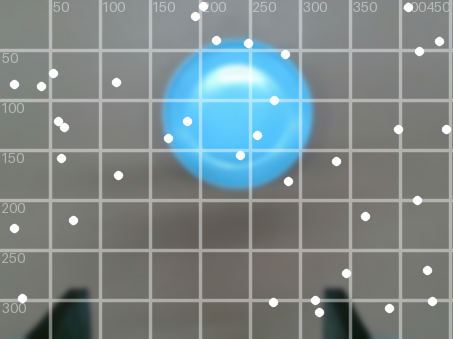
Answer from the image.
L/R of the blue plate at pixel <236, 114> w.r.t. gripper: right
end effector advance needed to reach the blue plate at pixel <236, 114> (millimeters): 385
